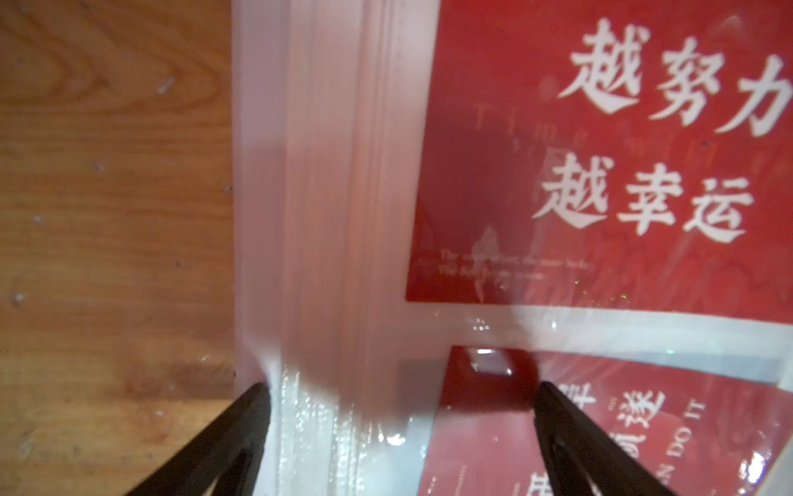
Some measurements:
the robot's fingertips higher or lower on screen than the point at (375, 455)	higher
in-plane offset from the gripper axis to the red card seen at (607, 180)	6.3 cm to the right / 6.6 cm up
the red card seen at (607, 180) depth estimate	8.3 cm
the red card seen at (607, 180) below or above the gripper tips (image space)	above
